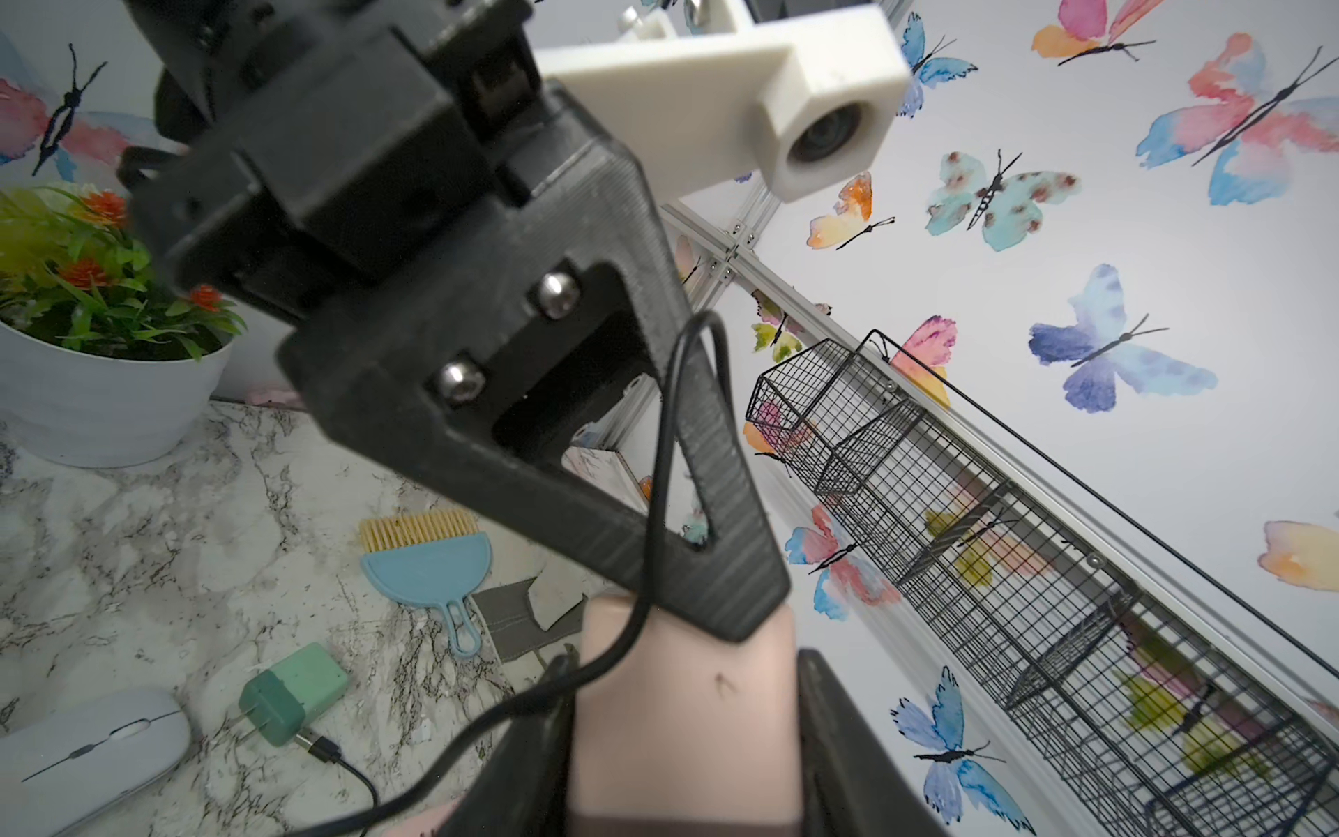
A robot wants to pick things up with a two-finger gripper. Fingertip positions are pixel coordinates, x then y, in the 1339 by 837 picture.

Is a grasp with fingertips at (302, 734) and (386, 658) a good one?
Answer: No

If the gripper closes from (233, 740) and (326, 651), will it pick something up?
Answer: Yes

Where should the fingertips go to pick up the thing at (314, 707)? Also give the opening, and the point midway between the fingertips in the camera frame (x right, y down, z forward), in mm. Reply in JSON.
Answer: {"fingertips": [[252, 760], [353, 677]], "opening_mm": 68, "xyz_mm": [-255, 194, 327]}

